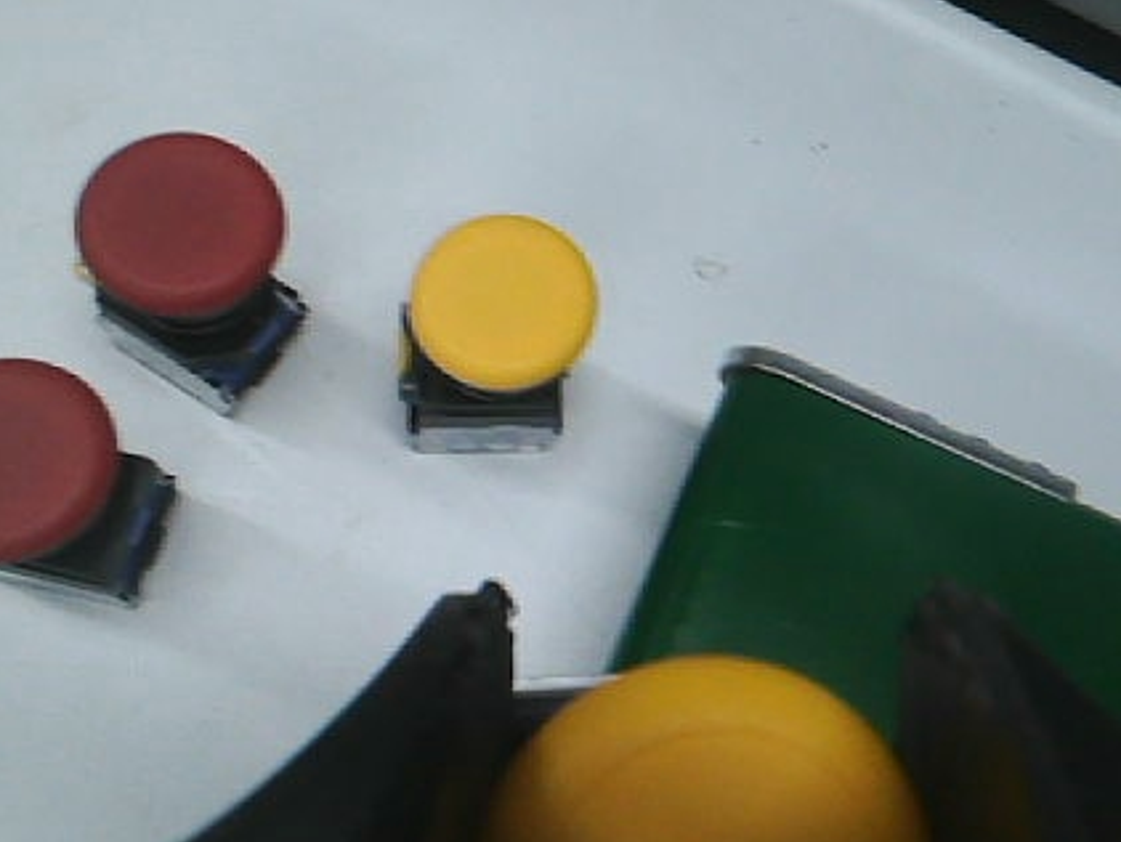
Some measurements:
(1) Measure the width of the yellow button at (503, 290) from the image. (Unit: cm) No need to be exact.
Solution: 4
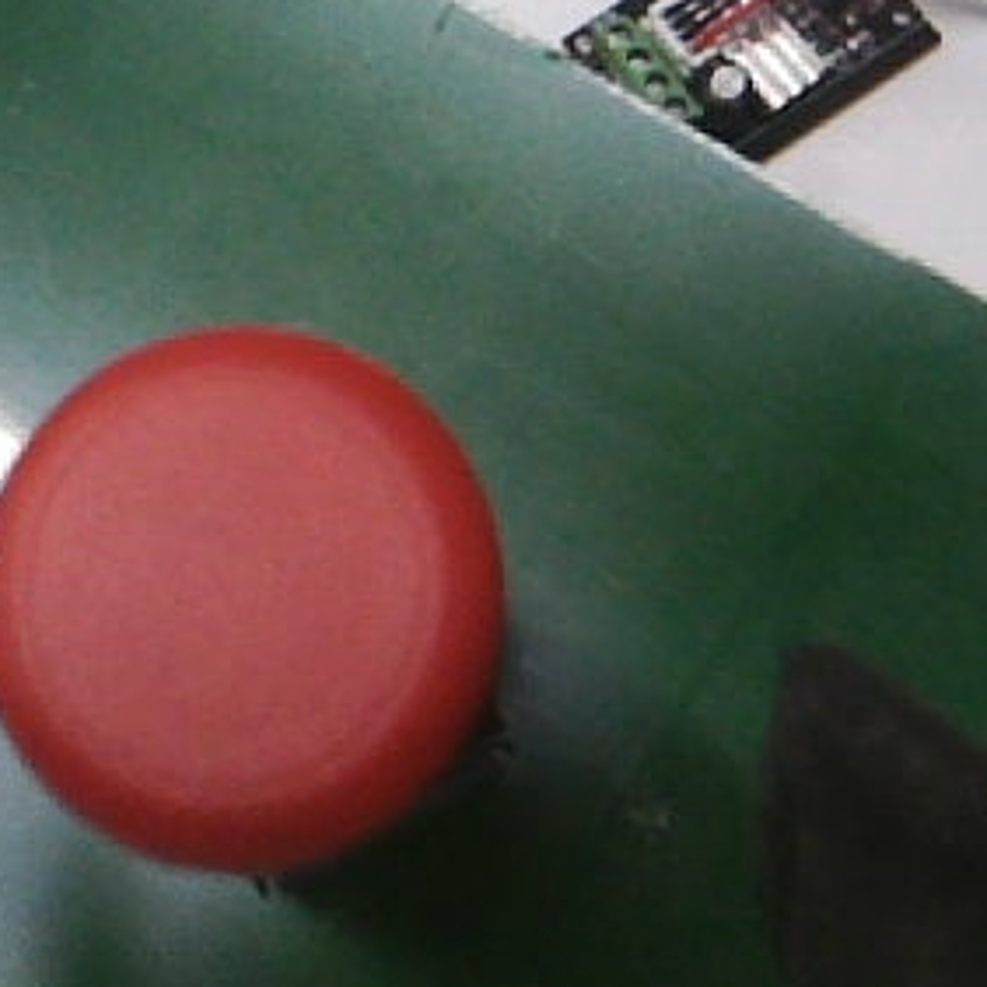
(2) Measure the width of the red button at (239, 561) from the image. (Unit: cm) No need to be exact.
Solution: 4
